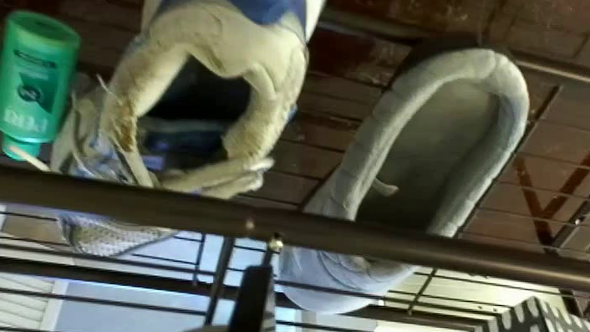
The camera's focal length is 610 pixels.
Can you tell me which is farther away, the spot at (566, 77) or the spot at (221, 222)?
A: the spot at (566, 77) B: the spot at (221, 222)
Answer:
A
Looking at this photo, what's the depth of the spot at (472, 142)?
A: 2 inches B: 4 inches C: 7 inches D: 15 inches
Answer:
D
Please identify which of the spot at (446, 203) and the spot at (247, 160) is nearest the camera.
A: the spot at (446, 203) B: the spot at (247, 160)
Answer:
B
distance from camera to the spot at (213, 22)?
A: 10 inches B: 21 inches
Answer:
A
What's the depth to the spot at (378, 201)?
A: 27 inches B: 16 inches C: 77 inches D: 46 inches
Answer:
B
